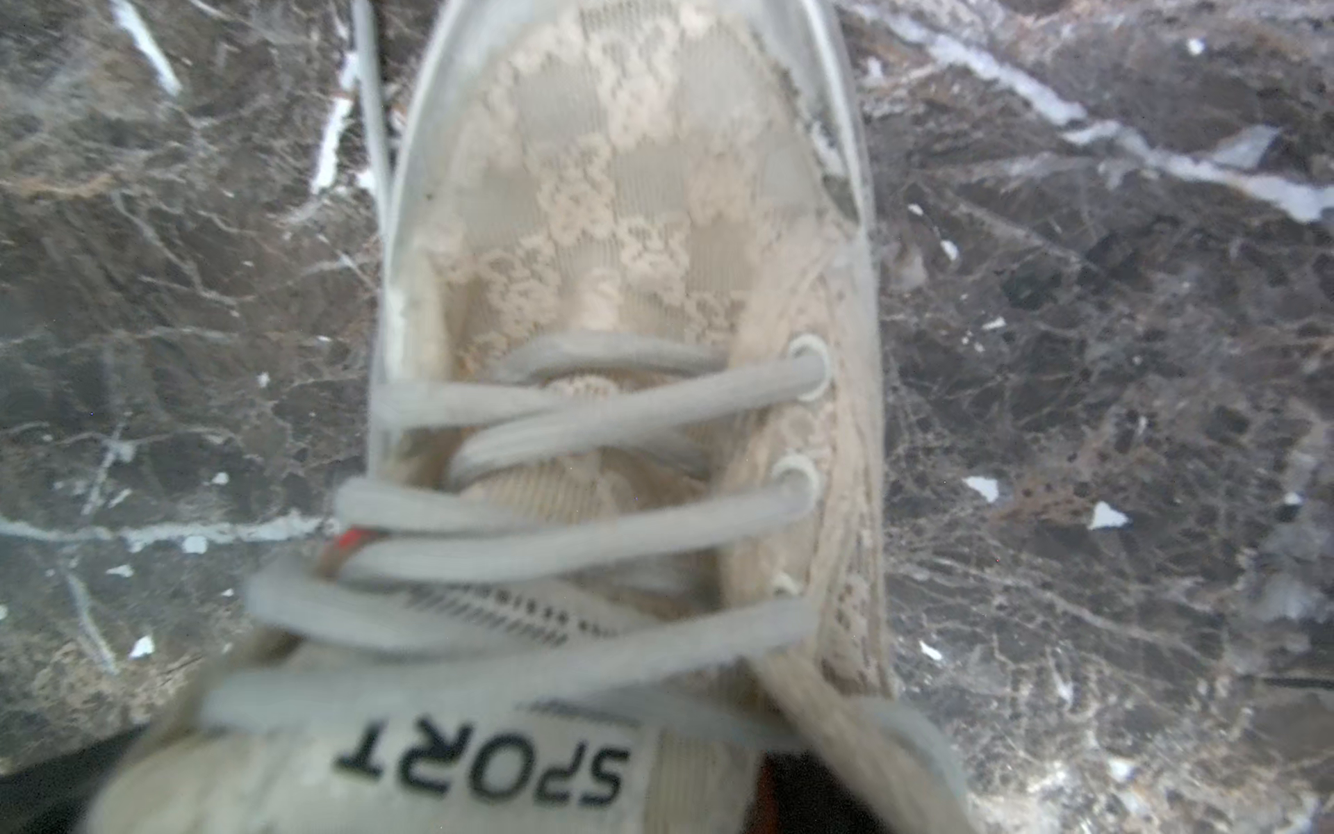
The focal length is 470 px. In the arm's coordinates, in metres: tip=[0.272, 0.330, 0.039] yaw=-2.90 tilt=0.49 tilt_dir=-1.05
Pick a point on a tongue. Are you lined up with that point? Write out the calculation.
Tongue: pixel (475, 766)
Spot straight below the gripper: (678, 633)
Gap right in the image ≈ -0.012 m
Gap up in the image ≈ 0.019 m (measured in the arm's xy plane; from this camera angle, the point appears below the landing spot)
Image right, in the arm's axes = (cos(yaw), sin(yaw)) = (cos(-2.90), sin(-2.90)) = (-0.971, -0.239)
Image up, in the arm's axes = (-sin(yaw), cos(yaw)) = (0.239, -0.971)
Move = gap right × image right + gap up × image up = -0.012 × (-0.971, -0.239) + 0.019 × (0.239, -0.971) = (0.016, -0.016) m
New position = tip + move = (0.272, 0.330) + (0.016, -0.016) = (0.288, 0.314) m
Distance to move = √(0.016² + (-0.016)²) = 0.023 m
Lined up (within 0.02 m)? 0.023 ≥ 0.02, so no
